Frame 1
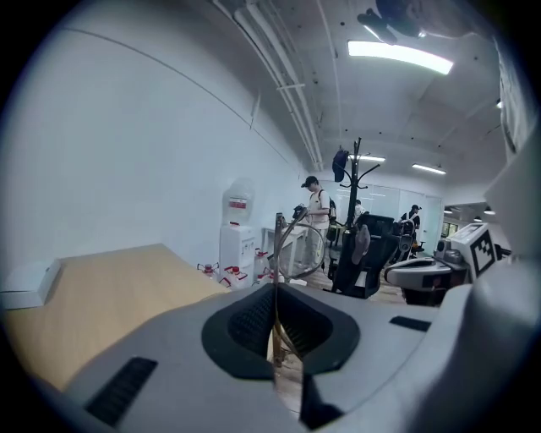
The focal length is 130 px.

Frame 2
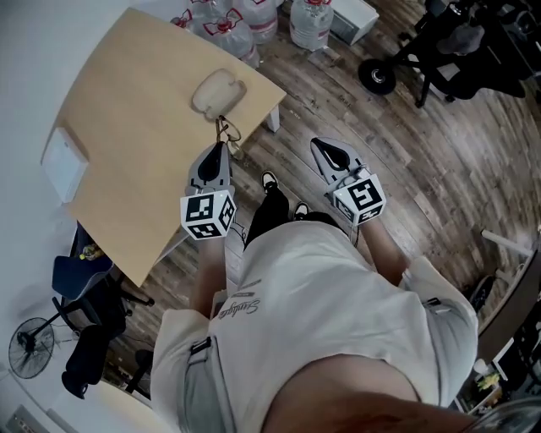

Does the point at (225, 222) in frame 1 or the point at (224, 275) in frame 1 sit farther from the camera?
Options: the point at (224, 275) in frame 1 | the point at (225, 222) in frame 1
the point at (225, 222) in frame 1
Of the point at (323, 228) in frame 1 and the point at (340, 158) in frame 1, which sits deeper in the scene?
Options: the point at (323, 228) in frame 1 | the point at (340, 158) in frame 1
the point at (323, 228) in frame 1
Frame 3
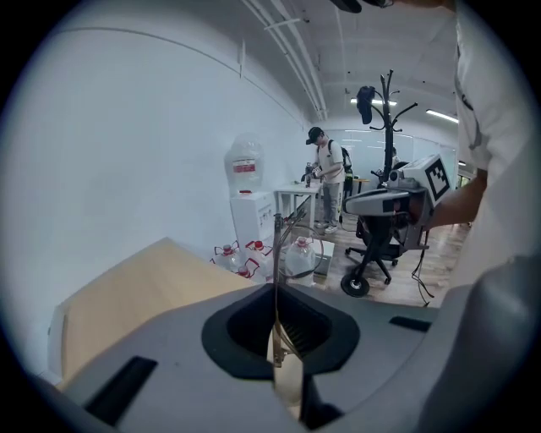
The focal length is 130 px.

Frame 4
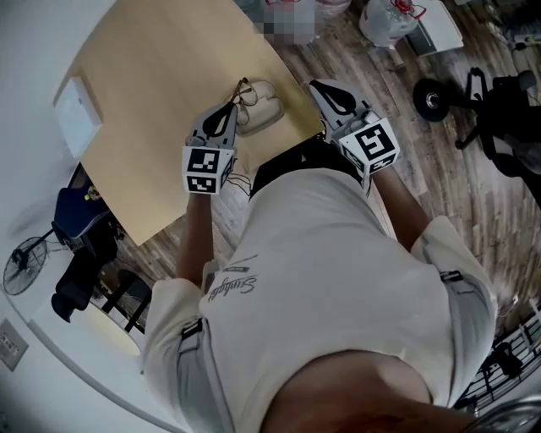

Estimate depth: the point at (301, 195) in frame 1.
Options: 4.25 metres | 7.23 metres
4.25 metres
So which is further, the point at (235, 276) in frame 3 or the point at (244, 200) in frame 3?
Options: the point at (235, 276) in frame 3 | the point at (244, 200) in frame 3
the point at (244, 200) in frame 3
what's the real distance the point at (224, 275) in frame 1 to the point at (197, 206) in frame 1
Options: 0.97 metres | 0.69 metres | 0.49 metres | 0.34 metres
0.69 metres
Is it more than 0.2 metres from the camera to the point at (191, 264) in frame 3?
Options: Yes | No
Yes
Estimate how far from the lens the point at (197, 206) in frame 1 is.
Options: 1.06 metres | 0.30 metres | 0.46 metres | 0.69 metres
1.06 metres
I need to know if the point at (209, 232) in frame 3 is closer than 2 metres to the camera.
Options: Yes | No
Yes
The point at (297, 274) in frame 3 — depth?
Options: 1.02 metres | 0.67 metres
1.02 metres
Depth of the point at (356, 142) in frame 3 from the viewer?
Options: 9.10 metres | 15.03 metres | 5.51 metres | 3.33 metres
3.33 metres
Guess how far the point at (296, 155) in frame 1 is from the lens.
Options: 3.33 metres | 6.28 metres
3.33 metres
